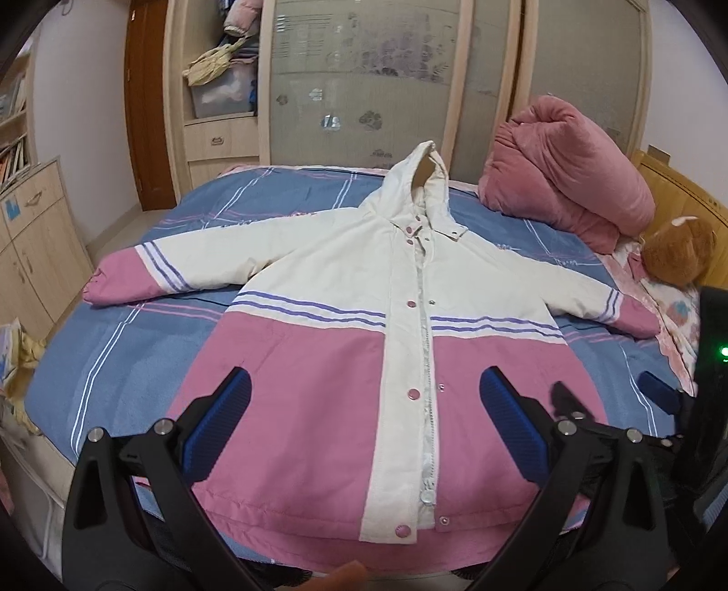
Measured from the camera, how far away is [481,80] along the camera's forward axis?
2.789 ft

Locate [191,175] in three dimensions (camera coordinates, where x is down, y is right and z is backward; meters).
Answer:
(-0.598, -0.897, -1.170)

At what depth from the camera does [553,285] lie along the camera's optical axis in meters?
0.483

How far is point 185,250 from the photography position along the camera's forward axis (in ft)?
1.476

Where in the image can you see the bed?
[135, 363]

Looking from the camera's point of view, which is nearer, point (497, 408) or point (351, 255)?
point (497, 408)

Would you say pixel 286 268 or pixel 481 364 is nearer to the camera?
pixel 481 364

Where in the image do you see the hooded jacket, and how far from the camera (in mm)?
[365, 363], 337 mm

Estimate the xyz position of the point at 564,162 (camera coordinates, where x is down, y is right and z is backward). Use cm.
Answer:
(-38.4, 60.1, -61.2)

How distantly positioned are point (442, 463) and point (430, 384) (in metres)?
0.103

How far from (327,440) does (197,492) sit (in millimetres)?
156

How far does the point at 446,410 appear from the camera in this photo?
0.977 ft

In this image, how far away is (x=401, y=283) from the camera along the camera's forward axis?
1.570 ft

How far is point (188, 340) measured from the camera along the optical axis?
1.108 ft

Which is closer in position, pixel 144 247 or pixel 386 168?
pixel 144 247

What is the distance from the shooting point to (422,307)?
440 millimetres

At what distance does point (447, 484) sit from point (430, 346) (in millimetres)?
190

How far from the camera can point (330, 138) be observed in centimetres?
104.4

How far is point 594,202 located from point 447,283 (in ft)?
2.226
